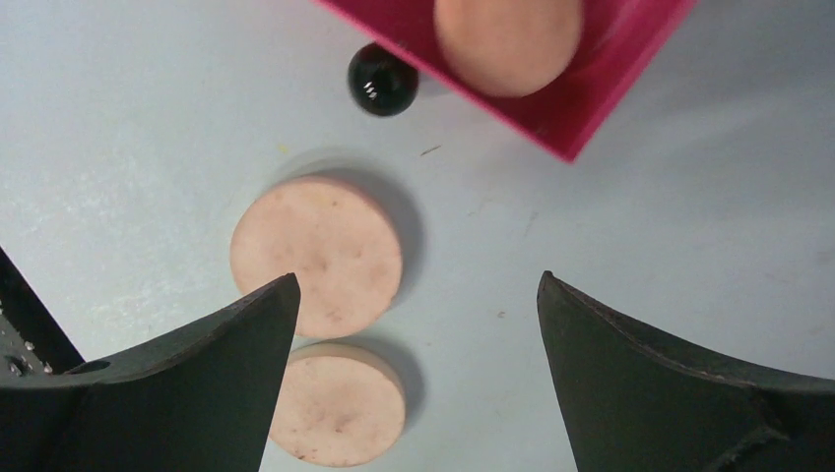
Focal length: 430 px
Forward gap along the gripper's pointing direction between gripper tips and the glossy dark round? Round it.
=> 8 cm
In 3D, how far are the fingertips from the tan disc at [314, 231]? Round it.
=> 9 cm
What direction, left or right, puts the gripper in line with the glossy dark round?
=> left
